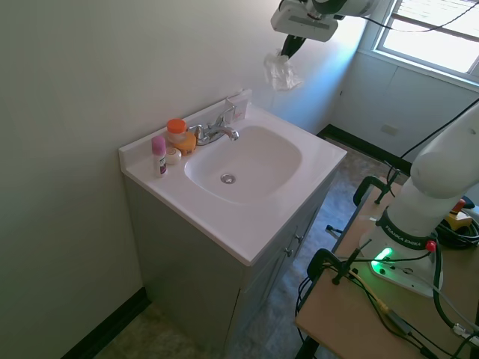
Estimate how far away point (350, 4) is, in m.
0.65
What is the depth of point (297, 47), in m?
0.89
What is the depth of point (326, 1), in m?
0.63
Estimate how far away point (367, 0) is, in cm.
66.4
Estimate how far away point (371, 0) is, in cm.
67.0
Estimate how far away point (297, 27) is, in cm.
82.0
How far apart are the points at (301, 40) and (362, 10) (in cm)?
21.4
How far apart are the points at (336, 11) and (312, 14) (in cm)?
13.8
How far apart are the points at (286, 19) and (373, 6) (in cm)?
21.3
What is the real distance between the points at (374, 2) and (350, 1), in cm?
8.6
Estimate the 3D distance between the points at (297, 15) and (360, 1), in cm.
17.9
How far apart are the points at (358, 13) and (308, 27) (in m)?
0.17
